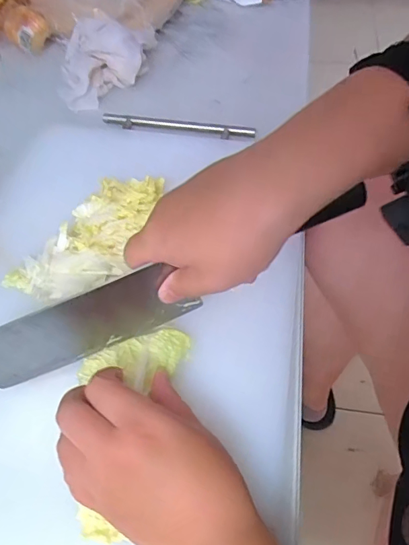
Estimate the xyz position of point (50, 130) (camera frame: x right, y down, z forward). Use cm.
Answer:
(-20.1, -18.4, 56.6)

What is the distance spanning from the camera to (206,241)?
0.247 meters

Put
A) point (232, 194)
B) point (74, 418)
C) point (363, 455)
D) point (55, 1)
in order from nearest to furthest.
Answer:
point (232, 194)
point (74, 418)
point (55, 1)
point (363, 455)

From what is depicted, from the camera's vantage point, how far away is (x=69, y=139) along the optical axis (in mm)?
552

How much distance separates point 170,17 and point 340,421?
0.742m

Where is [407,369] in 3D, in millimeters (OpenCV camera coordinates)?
(195, 93, 418)

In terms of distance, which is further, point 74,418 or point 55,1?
point 55,1

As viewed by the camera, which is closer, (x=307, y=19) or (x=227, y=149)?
(x=227, y=149)

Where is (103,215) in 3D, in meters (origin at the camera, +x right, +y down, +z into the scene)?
(-0.096, -0.054, 0.413)

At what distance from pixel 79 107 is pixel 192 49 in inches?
8.38

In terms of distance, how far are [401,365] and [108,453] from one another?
29.5 cm

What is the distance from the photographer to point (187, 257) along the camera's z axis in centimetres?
25.4

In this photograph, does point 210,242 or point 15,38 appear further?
point 15,38

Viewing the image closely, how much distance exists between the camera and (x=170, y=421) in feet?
0.918

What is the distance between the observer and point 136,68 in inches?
23.65

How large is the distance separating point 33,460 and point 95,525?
92 millimetres

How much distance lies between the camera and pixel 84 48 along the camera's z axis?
0.603 meters

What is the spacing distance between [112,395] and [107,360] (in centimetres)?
7.4

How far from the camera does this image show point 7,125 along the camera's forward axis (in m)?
0.586

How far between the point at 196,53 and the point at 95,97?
0.624ft

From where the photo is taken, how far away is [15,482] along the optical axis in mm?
333

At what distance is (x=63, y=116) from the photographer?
0.581 m

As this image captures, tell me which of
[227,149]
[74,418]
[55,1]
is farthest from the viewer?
[55,1]
